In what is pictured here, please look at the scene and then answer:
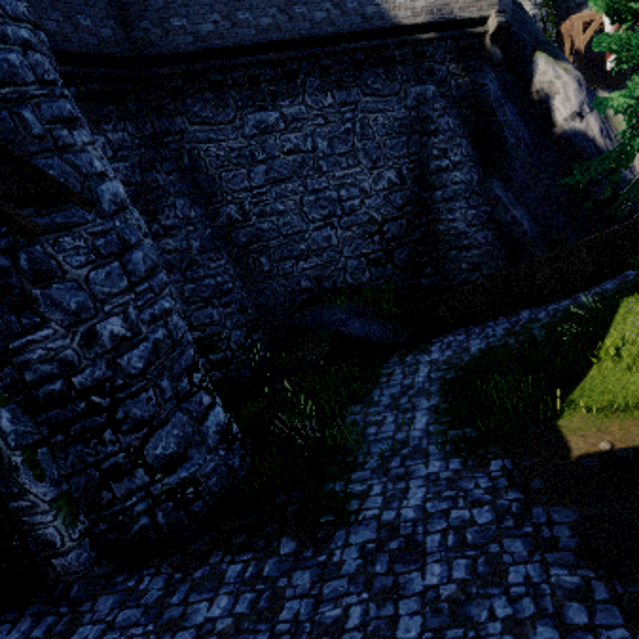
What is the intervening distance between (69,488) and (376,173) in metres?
12.9

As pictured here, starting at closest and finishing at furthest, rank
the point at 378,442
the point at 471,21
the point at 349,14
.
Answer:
the point at 378,442 → the point at 349,14 → the point at 471,21

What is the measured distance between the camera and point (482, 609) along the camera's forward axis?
6.11 metres

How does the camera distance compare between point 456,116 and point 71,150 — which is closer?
point 71,150

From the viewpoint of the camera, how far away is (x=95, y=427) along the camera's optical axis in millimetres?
9354

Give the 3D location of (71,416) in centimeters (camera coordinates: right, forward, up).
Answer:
(-347, 918, -145)

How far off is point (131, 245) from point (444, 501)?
6306 millimetres

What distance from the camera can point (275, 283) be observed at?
59.8ft

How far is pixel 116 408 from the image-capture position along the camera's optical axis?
9.52 metres

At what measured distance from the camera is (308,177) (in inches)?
713

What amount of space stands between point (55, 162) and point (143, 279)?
1983 millimetres

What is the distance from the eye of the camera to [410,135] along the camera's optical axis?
18.9 meters

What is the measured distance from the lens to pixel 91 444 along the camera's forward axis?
30.6ft

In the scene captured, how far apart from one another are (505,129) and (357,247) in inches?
232

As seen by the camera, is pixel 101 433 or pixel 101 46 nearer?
pixel 101 433

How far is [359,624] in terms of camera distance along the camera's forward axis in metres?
6.47

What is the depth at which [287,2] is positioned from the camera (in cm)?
1680

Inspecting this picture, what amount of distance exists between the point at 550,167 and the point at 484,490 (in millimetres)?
14107

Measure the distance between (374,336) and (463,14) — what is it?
975cm

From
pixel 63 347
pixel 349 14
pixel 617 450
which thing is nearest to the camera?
pixel 617 450

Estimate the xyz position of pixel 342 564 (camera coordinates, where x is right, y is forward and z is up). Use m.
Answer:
(0.31, 7.63, -3.21)

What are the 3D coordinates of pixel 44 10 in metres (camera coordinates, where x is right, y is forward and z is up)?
(-5.24, 13.77, 5.94)

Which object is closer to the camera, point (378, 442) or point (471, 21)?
point (378, 442)
